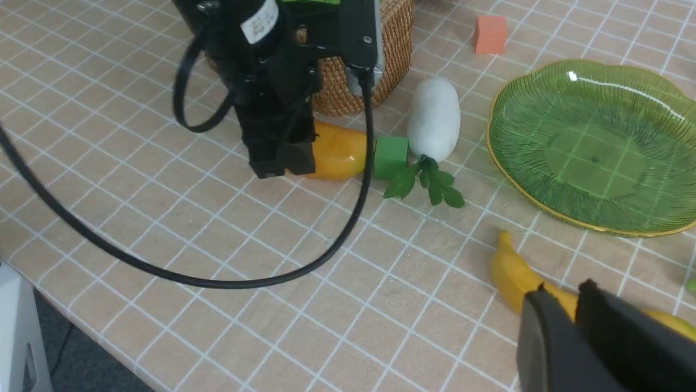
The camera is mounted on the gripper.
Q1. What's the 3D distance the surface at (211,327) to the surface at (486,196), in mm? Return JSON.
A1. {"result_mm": 312}

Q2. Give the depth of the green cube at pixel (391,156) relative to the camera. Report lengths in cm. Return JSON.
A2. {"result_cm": 55.7}

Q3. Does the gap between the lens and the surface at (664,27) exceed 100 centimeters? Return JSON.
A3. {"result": false}

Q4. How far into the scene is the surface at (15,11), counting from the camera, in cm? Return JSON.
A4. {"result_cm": 84.0}

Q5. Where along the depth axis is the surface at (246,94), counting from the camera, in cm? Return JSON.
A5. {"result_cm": 36.6}

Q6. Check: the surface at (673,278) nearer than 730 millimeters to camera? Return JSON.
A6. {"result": true}

